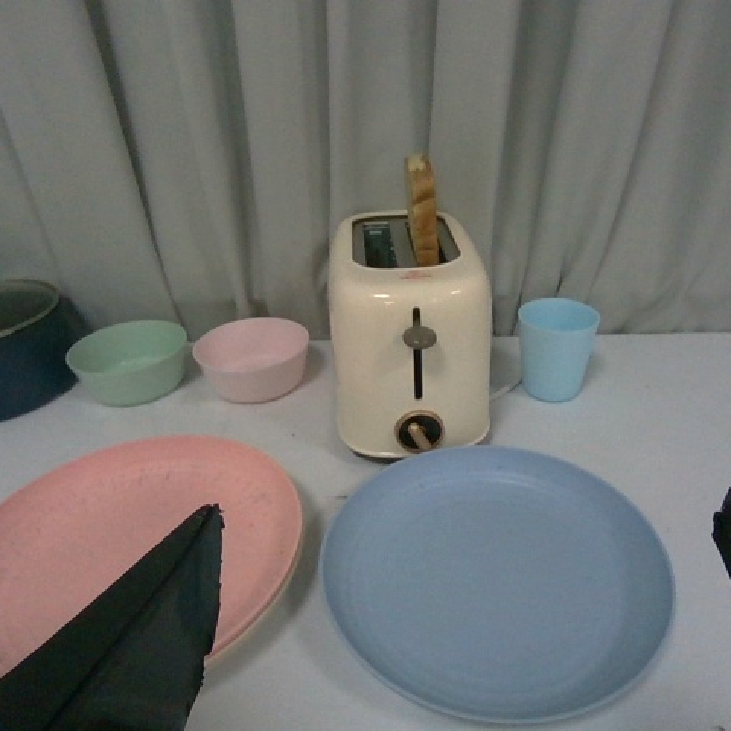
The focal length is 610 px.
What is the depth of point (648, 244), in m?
0.652
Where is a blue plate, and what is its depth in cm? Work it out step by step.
Position in the image: (497, 580)
Opposite edges: (344, 507), (650, 660)
Apparent size = √((650 - 344)² + (660 - 507)²) = 342 px
Actual size ≈ 21.8 cm
Depth = focal length · actual size / apparent size = 610 · 21.8 / 342 = 38.9 cm
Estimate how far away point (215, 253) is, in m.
0.662
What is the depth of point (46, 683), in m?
0.062
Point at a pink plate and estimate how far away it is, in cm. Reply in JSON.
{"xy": [76, 542], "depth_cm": 44.2}
